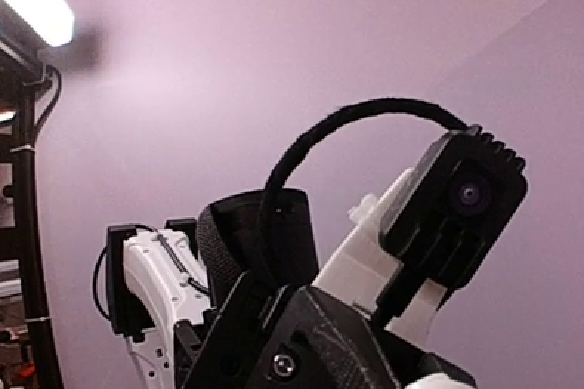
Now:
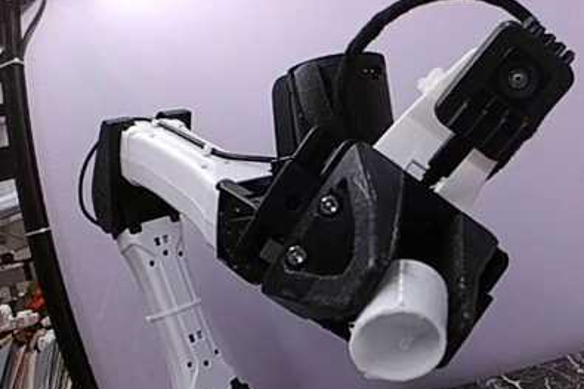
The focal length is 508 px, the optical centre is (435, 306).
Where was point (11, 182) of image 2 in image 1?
[13, 263]
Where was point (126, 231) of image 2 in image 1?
[129, 338]
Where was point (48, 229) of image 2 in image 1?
[48, 318]
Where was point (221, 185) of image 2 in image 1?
moved
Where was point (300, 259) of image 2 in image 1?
moved
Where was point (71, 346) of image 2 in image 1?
out of view
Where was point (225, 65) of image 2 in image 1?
[228, 176]
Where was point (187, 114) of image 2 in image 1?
[190, 230]
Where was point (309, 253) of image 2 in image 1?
moved
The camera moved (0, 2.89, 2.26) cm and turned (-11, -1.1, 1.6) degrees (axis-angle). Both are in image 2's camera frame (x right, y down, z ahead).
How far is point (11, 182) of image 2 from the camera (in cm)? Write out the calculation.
Match in image 1: (13, 263)
Lens distortion: too large to triangulate
Depth by eye ≈ 64.0 cm
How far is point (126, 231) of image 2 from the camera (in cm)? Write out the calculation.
Match in image 1: (129, 338)
Lens distortion: too large to triangulate
Depth by eye ≈ 43.3 cm
